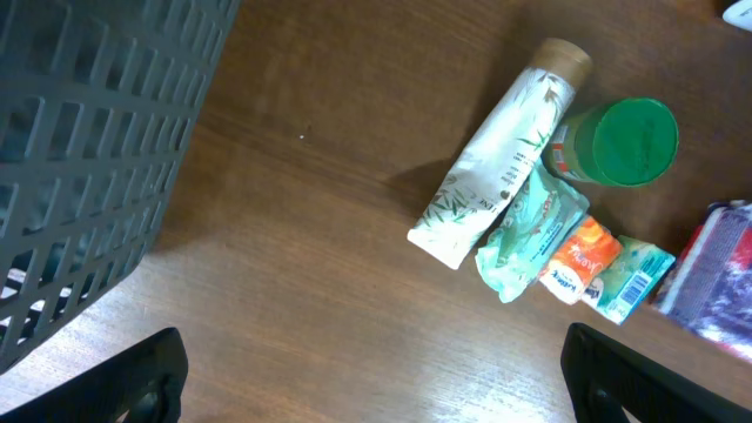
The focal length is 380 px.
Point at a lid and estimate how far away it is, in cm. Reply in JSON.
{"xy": [636, 140], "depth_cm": 28.0}
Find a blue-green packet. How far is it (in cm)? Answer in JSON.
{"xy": [546, 210], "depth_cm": 32.9}
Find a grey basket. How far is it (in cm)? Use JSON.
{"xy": [108, 60], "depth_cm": 17.2}
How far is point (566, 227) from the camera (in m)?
0.343
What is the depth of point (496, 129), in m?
0.332
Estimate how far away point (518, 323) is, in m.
0.390
